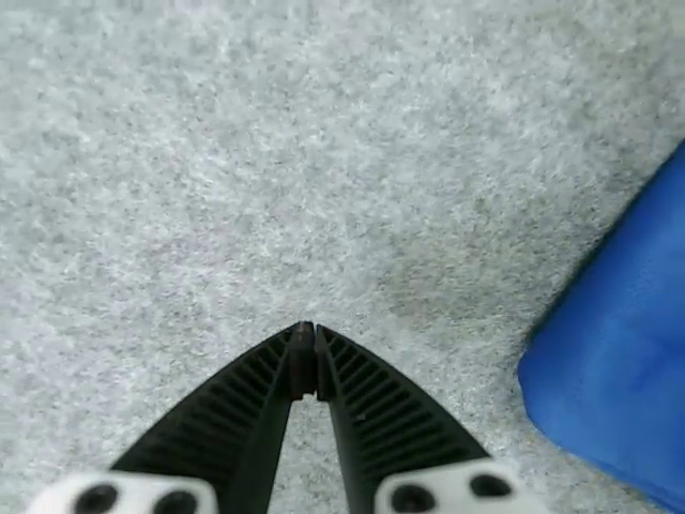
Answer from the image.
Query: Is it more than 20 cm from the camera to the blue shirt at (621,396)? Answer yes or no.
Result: no
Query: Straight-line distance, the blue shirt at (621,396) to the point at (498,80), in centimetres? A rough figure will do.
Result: Roughly 9 cm.
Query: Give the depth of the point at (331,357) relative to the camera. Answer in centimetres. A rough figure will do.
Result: Its depth is about 12 cm.
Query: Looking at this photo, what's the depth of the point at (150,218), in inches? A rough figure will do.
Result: The camera is 6 in from the point at (150,218).
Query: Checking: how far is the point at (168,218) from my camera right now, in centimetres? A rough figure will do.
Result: Maybe 15 cm.
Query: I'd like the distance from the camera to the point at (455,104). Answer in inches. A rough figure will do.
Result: That's 5 in.
